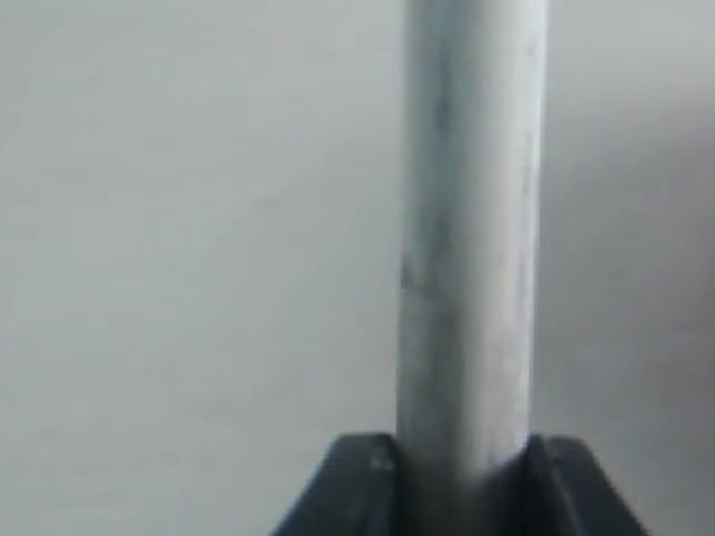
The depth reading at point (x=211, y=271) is 32.1 cm.
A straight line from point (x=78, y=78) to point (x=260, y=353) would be 11.1 cm long.
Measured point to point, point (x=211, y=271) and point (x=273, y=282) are 1.8 cm apart.
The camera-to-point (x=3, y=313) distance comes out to 31.2 cm.
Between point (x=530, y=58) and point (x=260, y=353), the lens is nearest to point (x=530, y=58).
